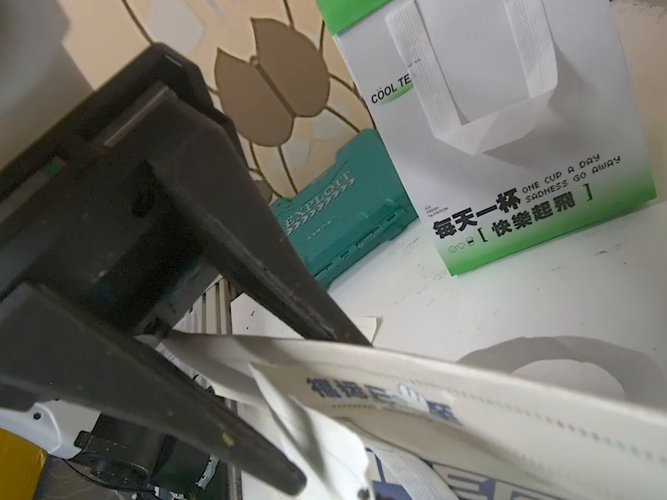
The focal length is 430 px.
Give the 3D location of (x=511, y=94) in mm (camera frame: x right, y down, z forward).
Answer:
(149, -119, 352)

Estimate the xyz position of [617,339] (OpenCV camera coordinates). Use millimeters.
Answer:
(227, 66, 318)

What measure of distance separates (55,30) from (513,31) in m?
0.330

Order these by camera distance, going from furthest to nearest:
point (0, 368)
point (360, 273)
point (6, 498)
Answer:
1. point (6, 498)
2. point (360, 273)
3. point (0, 368)

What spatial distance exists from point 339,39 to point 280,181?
345mm

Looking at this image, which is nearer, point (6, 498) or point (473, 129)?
point (473, 129)

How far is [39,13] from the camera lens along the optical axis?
3.72 inches

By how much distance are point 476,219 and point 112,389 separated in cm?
36.8

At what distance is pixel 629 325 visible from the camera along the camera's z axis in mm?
318

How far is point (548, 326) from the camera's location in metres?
0.359

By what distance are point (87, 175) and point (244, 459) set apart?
0.282ft

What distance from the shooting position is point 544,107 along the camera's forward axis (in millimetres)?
331

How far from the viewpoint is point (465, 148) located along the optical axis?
14.21 inches

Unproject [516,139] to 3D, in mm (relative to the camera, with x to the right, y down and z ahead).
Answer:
(160, -88, 365)

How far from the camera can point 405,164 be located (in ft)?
1.330

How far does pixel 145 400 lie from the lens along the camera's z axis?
113 mm

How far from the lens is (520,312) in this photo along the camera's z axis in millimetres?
384

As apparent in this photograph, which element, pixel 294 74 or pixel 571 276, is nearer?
pixel 571 276

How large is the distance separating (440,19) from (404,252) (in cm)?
24.9

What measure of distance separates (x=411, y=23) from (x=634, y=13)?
0.381m

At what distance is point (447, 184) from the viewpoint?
0.404 m

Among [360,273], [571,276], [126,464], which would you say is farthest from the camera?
[360,273]

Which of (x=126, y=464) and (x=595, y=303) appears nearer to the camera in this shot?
(x=595, y=303)
